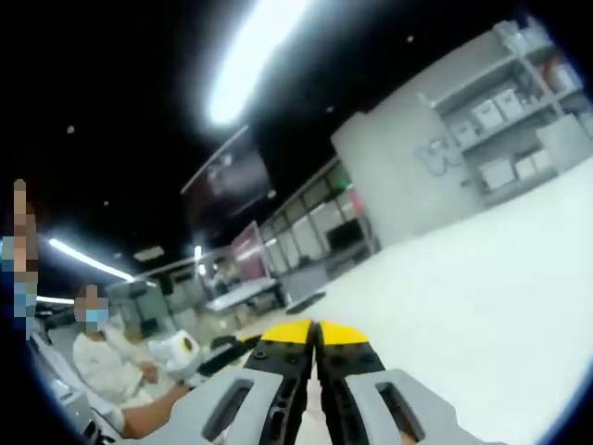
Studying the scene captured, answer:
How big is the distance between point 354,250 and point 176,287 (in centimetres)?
380.1

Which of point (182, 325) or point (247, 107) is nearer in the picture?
point (247, 107)

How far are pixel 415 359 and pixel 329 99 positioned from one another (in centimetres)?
291.0

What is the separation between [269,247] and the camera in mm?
5768

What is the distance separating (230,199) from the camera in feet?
2.601

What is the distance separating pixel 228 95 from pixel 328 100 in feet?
5.019

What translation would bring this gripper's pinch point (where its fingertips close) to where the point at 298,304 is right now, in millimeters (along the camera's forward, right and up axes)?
(620, -55, -238)

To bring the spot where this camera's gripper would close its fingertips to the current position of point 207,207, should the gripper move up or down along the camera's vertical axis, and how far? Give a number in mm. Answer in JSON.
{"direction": "up", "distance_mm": 171}

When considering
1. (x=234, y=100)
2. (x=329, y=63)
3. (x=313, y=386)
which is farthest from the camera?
(x=329, y=63)

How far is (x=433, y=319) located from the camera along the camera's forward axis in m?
0.256

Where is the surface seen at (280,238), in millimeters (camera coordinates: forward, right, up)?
(5438, -819, -217)

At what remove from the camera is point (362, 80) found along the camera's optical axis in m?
2.001

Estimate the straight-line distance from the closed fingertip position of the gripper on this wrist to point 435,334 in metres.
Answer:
0.216

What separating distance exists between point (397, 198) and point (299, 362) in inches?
112.96

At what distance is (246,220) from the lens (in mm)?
812

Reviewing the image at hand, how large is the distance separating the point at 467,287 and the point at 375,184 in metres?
2.701

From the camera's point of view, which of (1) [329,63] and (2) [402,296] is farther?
(1) [329,63]

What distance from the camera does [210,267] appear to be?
4.308 meters

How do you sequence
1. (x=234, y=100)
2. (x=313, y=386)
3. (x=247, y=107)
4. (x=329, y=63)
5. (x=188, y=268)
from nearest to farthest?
(x=313, y=386) < (x=234, y=100) < (x=329, y=63) < (x=247, y=107) < (x=188, y=268)

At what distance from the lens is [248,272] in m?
0.867

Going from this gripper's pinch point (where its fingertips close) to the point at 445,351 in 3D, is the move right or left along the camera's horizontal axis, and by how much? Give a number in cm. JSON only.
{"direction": "right", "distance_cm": 15.9}

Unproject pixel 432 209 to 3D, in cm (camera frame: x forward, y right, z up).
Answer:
(229.8, 165.9, 28.4)

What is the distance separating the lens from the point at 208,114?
172.3cm

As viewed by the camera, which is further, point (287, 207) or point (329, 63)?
point (287, 207)

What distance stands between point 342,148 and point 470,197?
2.114 m

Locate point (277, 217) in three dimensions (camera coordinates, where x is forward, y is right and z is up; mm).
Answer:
(5374, -888, 372)

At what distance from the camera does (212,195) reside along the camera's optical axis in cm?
83.7
